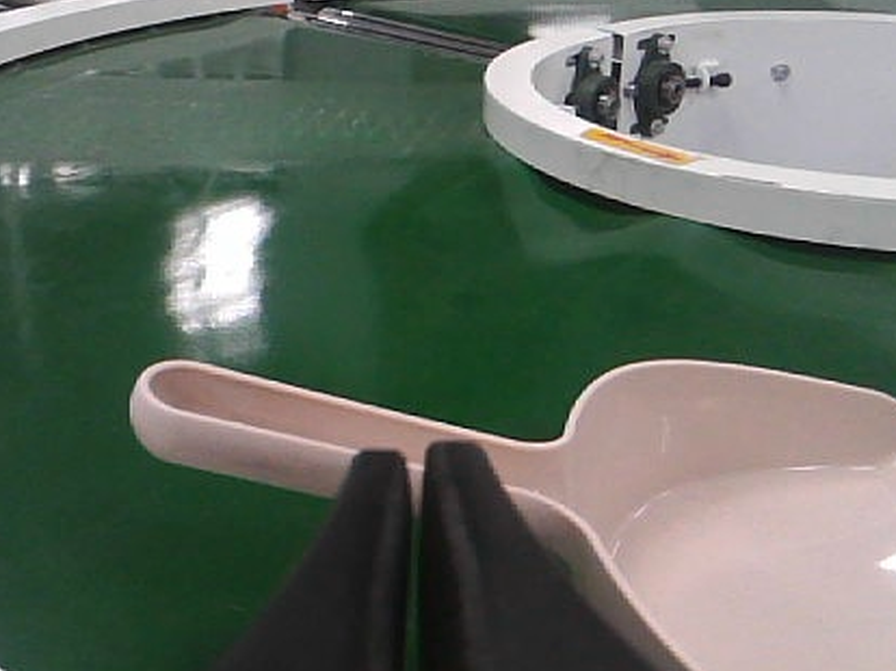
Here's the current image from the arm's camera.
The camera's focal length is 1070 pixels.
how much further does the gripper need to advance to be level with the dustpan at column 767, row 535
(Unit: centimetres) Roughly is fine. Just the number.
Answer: 21
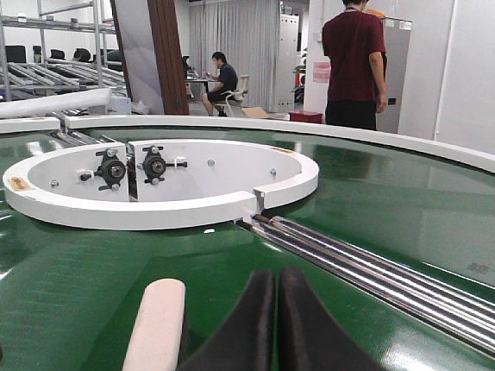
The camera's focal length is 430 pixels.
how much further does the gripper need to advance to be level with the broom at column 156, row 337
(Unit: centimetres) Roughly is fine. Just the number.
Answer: 16
